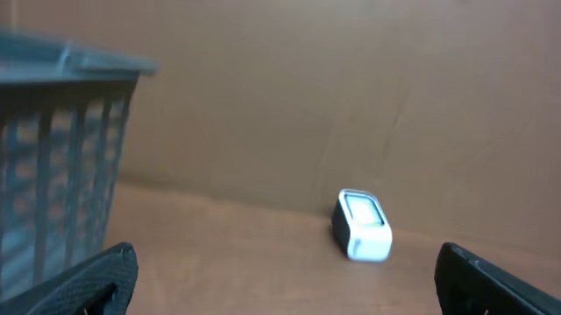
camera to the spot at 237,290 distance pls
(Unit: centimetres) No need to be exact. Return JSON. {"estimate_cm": 40}
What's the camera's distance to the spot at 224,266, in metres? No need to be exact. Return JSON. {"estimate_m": 0.44}
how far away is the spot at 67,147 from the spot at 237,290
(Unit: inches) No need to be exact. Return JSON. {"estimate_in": 11}
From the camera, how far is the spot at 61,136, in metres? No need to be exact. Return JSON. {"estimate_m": 0.19}
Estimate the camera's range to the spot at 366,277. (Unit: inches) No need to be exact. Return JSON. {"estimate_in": 19}
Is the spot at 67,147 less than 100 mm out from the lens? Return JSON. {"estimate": false}
